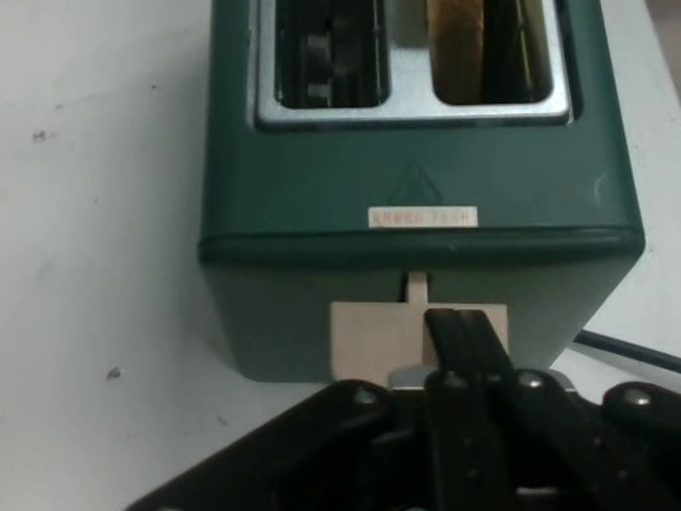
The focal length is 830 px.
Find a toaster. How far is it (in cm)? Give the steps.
Position in the image: (415, 221)
Edge pixels: (207, 127), (622, 127)
Span in the image = 622 - 207 = 415 px
True span ~ 12.3 cm
Distance = focal length * true span / span in the image = 830 * 12.3 / 415 = 24.6 cm
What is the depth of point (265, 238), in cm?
23.4
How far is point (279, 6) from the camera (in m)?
0.28
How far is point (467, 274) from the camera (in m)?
0.24
